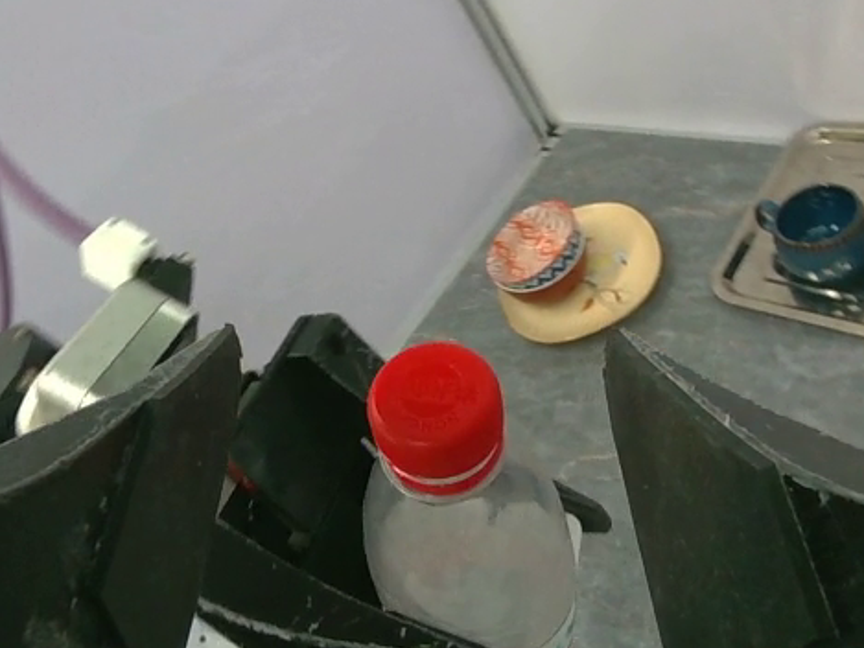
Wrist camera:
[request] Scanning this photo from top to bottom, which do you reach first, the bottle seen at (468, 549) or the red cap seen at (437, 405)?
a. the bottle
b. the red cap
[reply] b.
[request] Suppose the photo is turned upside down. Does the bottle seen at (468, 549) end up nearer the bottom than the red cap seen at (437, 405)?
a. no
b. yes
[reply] a.
